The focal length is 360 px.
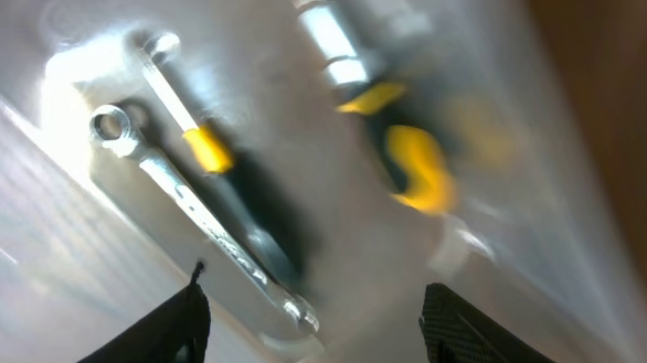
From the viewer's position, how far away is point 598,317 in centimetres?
25.7

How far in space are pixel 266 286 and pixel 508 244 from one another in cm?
15.3

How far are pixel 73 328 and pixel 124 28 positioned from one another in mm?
182

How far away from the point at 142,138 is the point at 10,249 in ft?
0.341

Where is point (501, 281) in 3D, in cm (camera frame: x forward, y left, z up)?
(23.7, -11.7, -6.6)

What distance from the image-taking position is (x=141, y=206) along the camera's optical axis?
0.192 meters

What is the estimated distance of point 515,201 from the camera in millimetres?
216

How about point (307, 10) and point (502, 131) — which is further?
point (502, 131)

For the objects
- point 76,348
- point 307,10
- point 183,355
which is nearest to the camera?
point 183,355

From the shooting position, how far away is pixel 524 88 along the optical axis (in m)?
0.192

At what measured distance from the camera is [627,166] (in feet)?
0.707

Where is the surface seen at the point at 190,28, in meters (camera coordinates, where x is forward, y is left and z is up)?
(0.164, 0.062, 0.071)

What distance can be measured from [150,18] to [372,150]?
12.5cm

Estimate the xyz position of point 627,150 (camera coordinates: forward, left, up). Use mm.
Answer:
(212, -177, 18)

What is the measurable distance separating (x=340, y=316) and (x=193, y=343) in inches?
6.41

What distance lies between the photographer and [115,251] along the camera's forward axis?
0.200 m

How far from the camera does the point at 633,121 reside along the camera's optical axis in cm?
20.6

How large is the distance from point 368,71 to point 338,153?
0.045 metres

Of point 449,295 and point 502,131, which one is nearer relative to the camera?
point 449,295

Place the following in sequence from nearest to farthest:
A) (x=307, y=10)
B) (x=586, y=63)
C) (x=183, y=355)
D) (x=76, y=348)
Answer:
(x=183, y=355) → (x=307, y=10) → (x=586, y=63) → (x=76, y=348)

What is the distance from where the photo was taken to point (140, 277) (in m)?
0.208

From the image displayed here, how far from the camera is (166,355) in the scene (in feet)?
0.231

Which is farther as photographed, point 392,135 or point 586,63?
point 586,63
